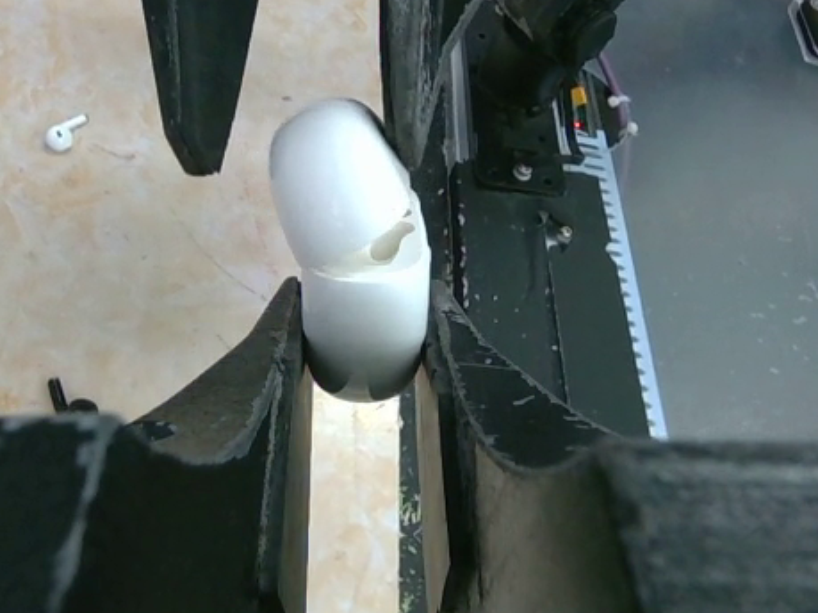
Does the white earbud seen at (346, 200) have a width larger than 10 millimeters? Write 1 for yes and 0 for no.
1

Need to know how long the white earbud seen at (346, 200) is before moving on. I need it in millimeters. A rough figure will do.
Maybe 50 millimeters.

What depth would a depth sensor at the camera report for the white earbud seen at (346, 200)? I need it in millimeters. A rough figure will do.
I'd estimate 107 millimeters.

